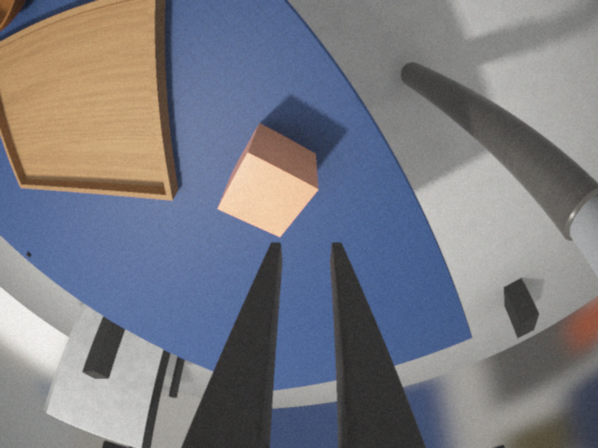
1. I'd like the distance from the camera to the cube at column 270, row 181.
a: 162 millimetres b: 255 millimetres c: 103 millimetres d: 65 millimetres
a
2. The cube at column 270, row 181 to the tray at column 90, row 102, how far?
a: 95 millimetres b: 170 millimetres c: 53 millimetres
b
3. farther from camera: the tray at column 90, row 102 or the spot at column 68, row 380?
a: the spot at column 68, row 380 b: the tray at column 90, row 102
a
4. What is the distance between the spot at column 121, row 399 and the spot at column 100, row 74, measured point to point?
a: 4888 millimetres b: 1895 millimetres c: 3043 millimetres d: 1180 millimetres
b
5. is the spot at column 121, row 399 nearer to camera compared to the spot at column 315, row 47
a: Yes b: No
b
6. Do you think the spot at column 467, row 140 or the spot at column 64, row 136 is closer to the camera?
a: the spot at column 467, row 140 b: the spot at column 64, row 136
b
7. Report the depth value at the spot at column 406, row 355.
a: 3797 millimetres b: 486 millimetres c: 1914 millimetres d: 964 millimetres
b
